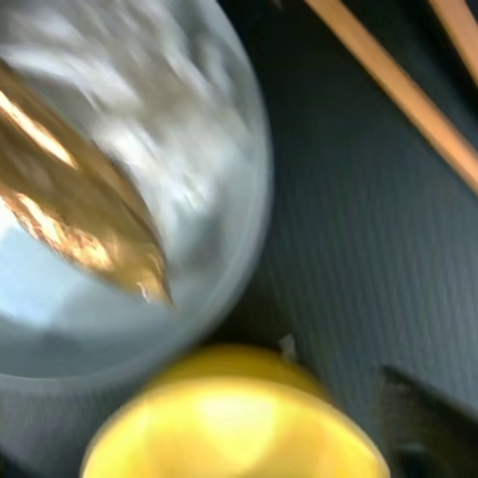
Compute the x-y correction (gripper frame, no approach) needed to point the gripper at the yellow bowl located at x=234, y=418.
2.5 cm right, then 9.9 cm down

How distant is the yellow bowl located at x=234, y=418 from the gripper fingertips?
12.9 cm

